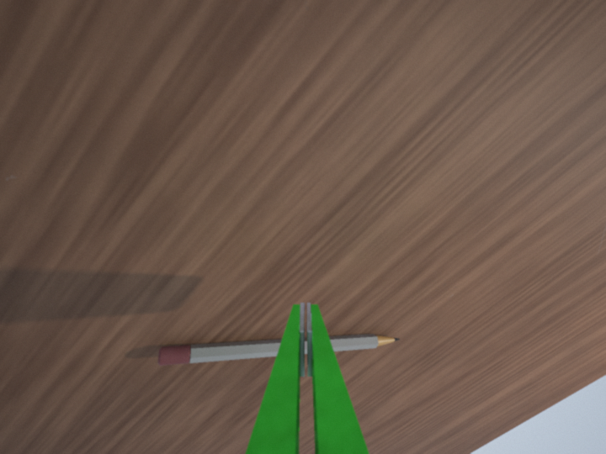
Of point [360, 377] and point [435, 224], the camera is farther from point [360, 377].
The scene depth at point [242, 261] is 12 centimeters.
In the real scene, point [459, 137] and the pencil at pixel [257, 349] are separated by 13 centimeters, point to point.
